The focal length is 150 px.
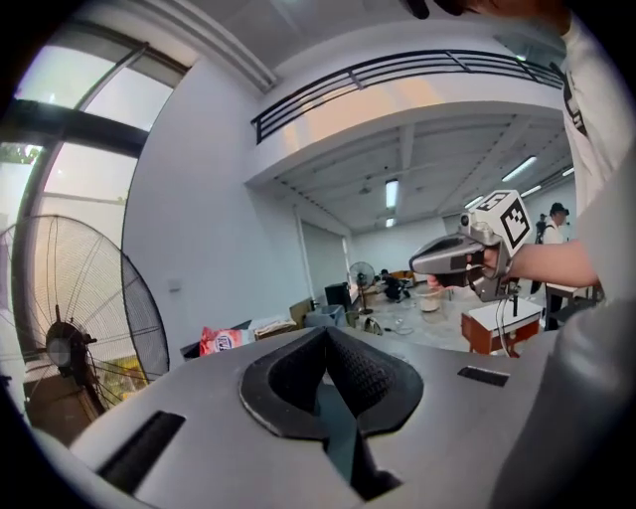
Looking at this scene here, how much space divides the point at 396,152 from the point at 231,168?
2.25 m

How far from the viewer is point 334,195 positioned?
305.1 cm

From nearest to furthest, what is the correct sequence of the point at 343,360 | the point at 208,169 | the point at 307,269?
1. the point at 343,360
2. the point at 208,169
3. the point at 307,269

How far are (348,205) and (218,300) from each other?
3401 millimetres

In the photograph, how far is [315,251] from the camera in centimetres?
341.6

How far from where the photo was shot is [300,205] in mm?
2809

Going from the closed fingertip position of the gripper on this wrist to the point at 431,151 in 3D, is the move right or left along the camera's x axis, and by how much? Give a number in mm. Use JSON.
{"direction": "right", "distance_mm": 1696}

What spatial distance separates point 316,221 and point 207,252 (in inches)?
106.79

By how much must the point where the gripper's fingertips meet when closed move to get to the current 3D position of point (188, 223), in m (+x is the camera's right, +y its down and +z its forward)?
(-1.141, -0.315, 0.913)

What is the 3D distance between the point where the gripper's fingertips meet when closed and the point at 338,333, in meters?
0.01

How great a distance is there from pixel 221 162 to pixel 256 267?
1.30m

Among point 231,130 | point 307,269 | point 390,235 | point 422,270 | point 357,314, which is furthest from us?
point 390,235

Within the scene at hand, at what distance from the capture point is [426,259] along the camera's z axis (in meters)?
0.19

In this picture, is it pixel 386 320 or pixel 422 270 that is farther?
pixel 386 320

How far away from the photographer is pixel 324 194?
2.95 meters

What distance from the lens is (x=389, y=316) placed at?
3207mm

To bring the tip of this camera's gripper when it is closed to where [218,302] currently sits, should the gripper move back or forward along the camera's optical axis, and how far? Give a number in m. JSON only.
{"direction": "forward", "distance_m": 1.043}

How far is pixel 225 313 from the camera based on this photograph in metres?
1.18

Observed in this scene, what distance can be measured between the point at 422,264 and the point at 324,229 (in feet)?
13.16

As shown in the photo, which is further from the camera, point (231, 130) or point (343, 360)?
point (231, 130)

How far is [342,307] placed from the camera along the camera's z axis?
7.553 feet

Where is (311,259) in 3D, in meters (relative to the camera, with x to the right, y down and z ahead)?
(-0.210, 0.129, 3.158)

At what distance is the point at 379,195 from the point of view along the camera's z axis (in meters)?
3.26

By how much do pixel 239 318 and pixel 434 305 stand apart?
3.68 meters

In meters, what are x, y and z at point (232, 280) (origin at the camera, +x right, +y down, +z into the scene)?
(-0.876, 0.265, 1.337)

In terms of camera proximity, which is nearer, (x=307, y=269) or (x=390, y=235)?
(x=307, y=269)

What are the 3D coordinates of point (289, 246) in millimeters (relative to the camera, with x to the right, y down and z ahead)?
(-507, -125, 2362)
